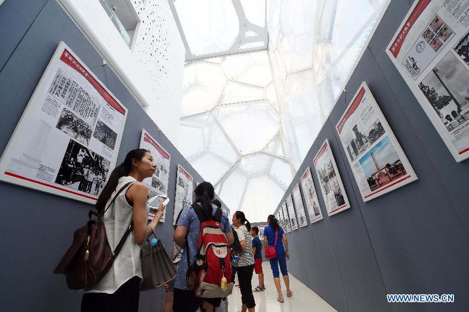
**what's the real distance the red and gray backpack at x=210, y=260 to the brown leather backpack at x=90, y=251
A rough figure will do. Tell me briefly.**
Just about 0.66 m.

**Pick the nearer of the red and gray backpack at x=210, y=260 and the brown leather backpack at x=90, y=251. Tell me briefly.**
The brown leather backpack is in front.

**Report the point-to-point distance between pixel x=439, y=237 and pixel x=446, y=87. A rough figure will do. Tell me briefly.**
My estimate is 0.76 m.

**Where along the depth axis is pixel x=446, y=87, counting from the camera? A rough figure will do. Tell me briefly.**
1.07 m from the camera.

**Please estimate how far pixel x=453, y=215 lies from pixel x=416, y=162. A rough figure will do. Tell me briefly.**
About 0.31 m.

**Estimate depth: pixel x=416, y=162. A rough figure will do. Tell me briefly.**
Roughly 1.28 m from the viewpoint.

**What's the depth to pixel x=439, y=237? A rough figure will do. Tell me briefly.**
Somewhere near 1.19 m.

